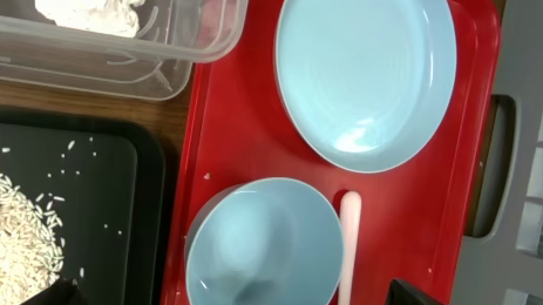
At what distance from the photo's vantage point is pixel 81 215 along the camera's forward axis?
236mm

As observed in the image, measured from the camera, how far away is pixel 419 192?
1.254 feet

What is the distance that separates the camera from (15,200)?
21.6cm

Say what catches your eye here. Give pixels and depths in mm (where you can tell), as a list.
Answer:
- black tray (114, 222): 247 mm
- pale blue plate (366, 58): 334 mm
- clear tub (201, 22)

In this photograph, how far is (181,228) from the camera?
0.878ft

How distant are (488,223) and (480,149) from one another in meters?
0.074

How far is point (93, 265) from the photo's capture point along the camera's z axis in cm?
24.2

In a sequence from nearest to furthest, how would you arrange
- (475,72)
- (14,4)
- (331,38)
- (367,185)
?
1. (14,4)
2. (331,38)
3. (367,185)
4. (475,72)

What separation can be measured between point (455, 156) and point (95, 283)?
35.1cm

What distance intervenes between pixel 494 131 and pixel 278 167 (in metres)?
0.257

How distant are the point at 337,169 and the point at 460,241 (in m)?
0.167

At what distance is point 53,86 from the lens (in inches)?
8.74

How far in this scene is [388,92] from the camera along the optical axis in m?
0.349

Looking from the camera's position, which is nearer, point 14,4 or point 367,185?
point 14,4

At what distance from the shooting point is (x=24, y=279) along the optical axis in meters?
0.219

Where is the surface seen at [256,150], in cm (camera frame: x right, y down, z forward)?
(-1.3, -0.1, 29.3)

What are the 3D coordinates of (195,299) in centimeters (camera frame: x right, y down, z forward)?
(-5.1, 9.9, 24.8)
